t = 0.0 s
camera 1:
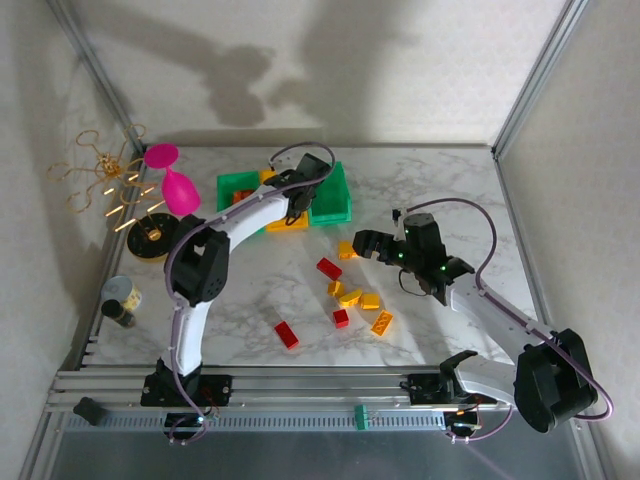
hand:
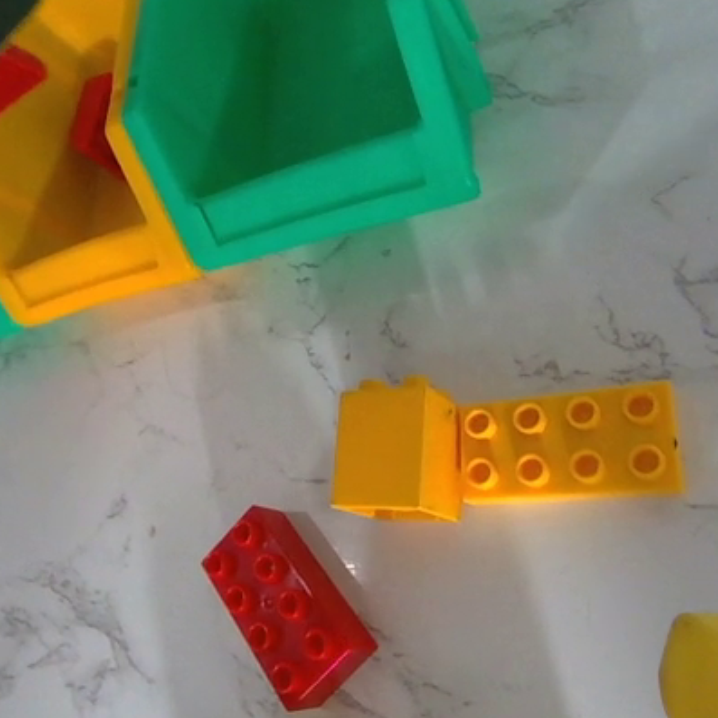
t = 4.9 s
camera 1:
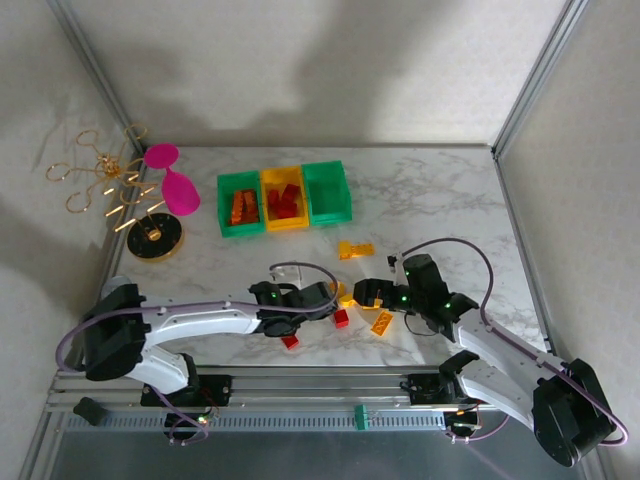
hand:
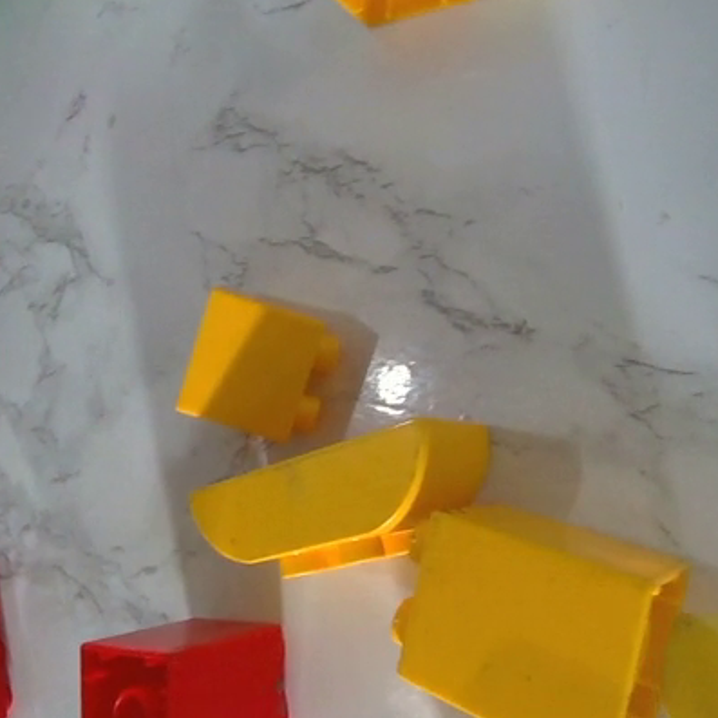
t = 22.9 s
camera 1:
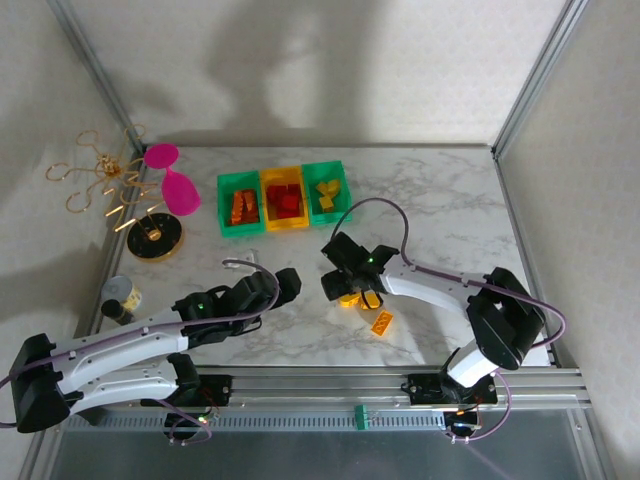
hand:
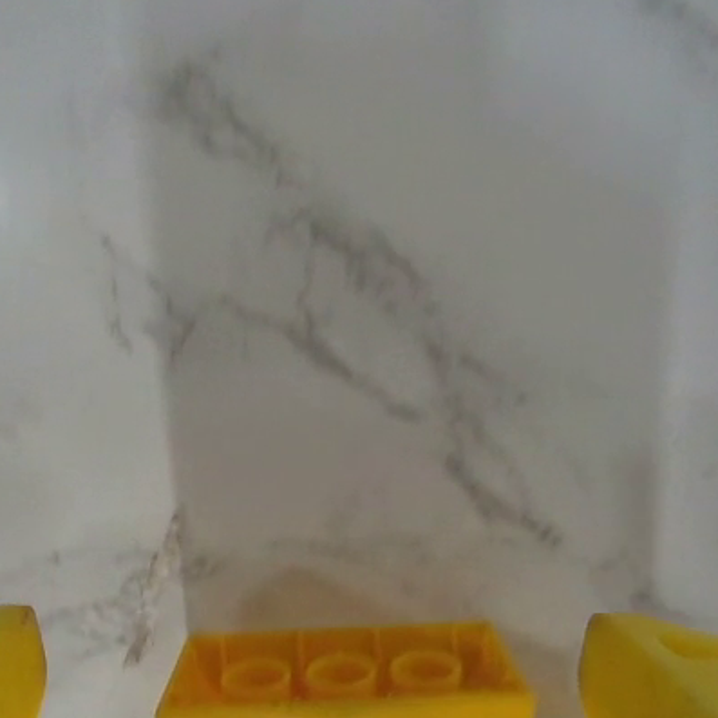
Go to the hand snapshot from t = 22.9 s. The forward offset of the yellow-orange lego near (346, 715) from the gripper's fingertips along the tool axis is 1.4 cm.
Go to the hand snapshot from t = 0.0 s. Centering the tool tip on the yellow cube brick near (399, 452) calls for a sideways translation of 2.6 cm to the right.
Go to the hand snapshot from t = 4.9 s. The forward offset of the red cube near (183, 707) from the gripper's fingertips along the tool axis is 3.9 cm.
